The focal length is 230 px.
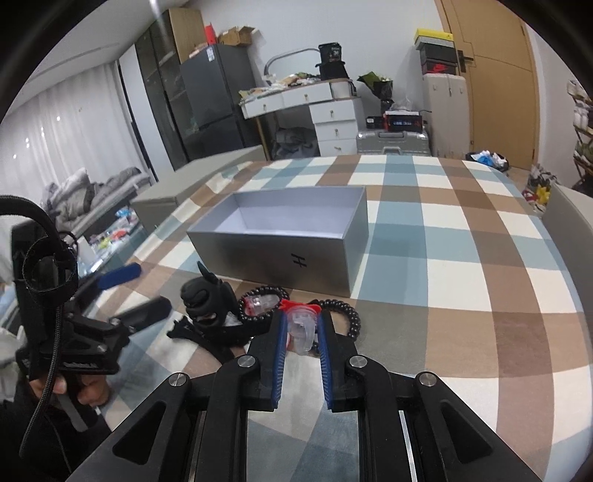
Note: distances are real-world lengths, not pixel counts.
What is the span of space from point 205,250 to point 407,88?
206.6 cm

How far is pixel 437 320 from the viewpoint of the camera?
0.16 metres

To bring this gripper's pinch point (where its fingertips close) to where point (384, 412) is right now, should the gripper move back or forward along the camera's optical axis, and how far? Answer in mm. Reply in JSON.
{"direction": "back", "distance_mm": 79}

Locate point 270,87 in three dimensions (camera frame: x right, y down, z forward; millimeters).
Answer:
(-273, -1420, 1508)

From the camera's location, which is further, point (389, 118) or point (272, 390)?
point (389, 118)

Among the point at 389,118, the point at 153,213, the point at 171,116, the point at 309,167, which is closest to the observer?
the point at 309,167

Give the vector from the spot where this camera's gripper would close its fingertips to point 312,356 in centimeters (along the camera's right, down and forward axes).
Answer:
(0.6, 4.0, 3.5)

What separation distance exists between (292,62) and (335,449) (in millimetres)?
2397

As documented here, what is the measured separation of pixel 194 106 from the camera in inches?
67.37

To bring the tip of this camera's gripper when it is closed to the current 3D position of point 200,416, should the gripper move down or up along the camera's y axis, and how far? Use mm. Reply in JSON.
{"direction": "down", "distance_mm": 19}

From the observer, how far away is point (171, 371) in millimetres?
170

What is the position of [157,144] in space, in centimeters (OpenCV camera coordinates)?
(-189.5, -147.9, 226.7)

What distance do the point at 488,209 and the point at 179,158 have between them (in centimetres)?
301.1

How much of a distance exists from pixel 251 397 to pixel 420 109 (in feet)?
7.10

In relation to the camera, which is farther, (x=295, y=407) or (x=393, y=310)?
(x=393, y=310)

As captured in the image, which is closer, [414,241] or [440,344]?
[440,344]

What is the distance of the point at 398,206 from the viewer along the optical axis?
30.6cm

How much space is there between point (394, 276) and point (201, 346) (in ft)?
0.65

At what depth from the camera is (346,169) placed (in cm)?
46.5

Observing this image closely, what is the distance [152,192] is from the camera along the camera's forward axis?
630mm

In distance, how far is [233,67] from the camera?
1499 mm

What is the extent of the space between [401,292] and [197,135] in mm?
2611

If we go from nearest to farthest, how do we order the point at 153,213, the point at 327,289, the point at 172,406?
the point at 172,406, the point at 327,289, the point at 153,213

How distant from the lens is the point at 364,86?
4.913 ft

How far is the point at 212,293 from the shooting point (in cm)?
18.5

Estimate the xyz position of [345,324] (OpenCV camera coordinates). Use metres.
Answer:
(0.035, 0.055, 0.182)

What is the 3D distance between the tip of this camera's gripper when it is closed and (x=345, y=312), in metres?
0.07
